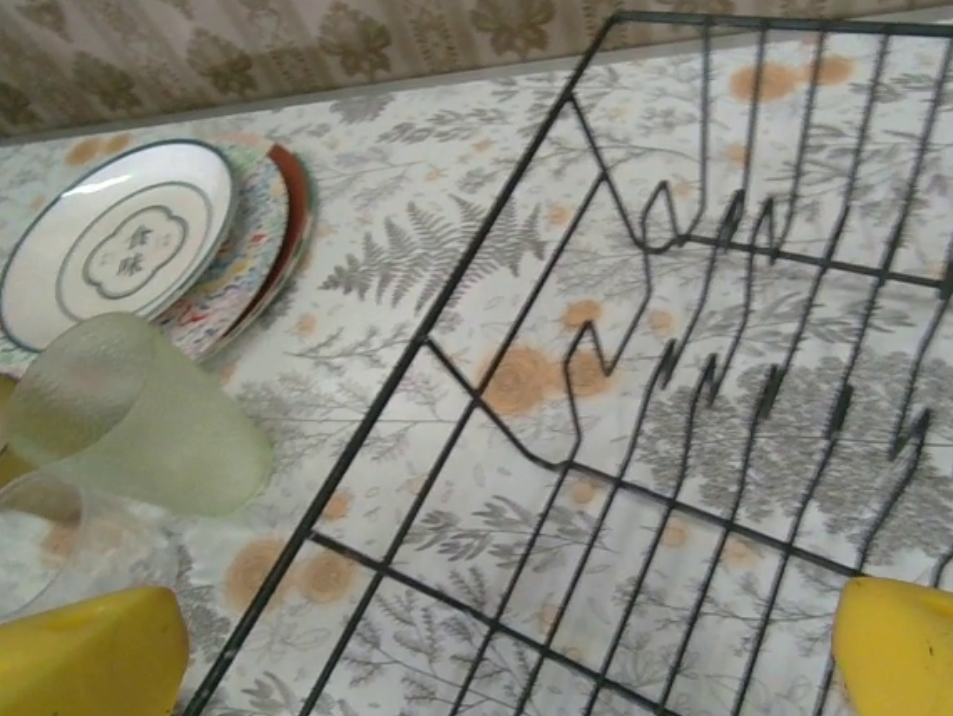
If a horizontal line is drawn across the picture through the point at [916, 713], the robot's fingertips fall above it.
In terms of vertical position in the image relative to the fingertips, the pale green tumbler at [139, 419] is further up.
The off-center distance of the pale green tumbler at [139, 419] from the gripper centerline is 15.8 centimetres left.
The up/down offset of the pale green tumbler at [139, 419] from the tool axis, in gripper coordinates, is 6.9 centimetres down.
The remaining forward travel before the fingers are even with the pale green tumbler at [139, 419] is 17.8 centimetres.
